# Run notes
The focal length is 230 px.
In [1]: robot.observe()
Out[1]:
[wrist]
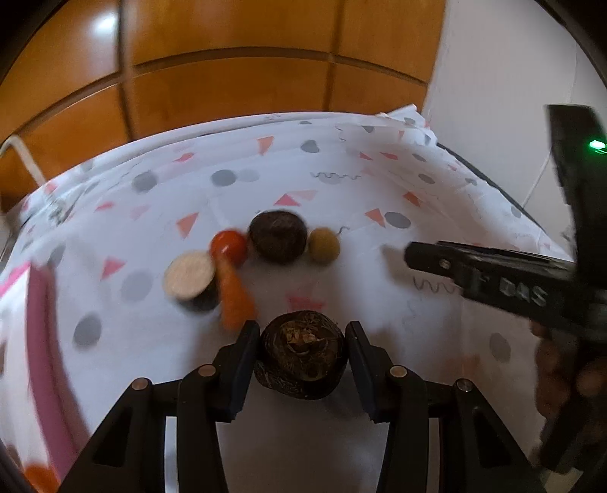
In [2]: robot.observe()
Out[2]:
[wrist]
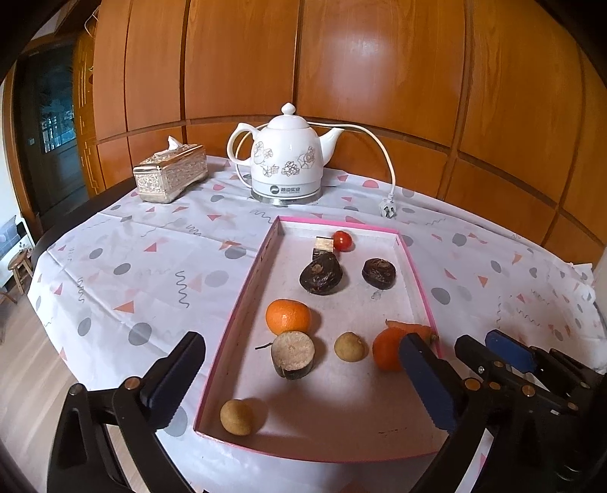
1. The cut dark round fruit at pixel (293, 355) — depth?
6.7 inches.
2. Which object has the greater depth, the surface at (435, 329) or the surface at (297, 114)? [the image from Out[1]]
The surface at (297, 114).
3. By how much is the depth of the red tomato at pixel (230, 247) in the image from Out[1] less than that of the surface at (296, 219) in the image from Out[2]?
7.3 inches.
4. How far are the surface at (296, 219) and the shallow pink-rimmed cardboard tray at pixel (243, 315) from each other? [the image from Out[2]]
6.9 inches.
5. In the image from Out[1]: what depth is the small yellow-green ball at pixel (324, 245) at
6.9 inches.
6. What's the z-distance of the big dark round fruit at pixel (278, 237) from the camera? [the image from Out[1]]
6.3 inches.
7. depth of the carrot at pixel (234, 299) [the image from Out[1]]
5.2 inches.
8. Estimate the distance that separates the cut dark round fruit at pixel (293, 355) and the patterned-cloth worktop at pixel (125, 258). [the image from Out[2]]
12.2 inches.
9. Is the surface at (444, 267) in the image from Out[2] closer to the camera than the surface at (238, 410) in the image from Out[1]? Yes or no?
No.
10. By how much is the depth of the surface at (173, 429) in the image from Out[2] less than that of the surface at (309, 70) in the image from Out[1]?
8.1 inches.
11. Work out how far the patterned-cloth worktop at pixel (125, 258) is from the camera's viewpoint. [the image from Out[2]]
11.6 inches.
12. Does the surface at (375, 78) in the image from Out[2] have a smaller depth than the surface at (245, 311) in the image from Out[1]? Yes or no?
No.
